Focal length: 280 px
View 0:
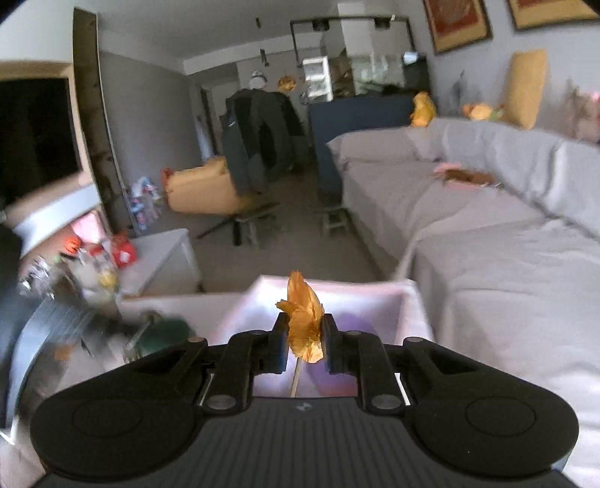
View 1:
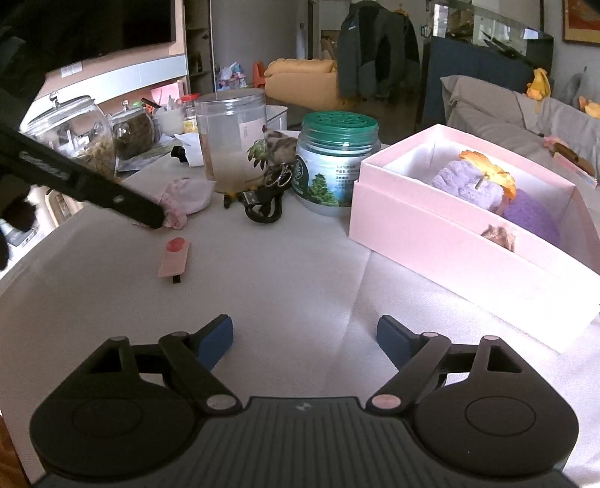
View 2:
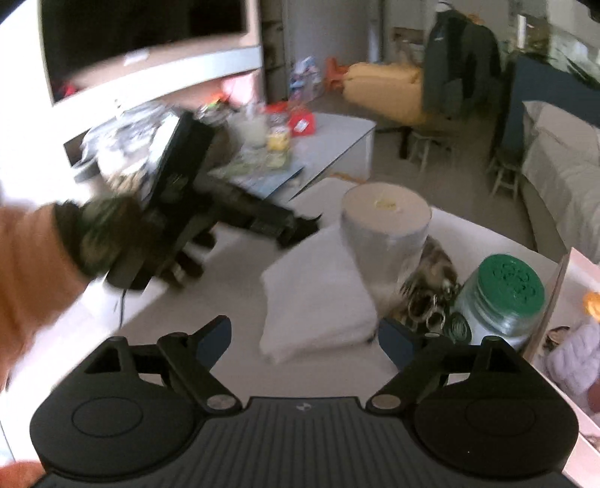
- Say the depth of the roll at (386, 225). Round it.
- 0.2 m
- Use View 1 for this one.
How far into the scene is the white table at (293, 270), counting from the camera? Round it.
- 0.2 m
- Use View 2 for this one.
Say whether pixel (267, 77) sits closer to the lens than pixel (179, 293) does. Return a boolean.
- False
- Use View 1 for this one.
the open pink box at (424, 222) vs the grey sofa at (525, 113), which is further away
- The grey sofa
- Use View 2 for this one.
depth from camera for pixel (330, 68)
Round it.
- 3.3 m
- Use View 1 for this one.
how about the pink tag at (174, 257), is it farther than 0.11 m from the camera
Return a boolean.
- True
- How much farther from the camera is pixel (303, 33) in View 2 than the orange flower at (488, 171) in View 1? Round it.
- 2.3 m
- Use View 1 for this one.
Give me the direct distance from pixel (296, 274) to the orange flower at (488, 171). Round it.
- 0.2 m
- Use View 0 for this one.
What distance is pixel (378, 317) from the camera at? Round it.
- 0.3 m
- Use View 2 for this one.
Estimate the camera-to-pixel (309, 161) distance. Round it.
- 0.8 m
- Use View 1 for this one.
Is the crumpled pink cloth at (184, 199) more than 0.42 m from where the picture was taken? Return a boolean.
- False
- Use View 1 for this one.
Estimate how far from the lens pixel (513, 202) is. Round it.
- 0.2 m
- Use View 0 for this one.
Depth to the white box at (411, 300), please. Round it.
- 0.3 m
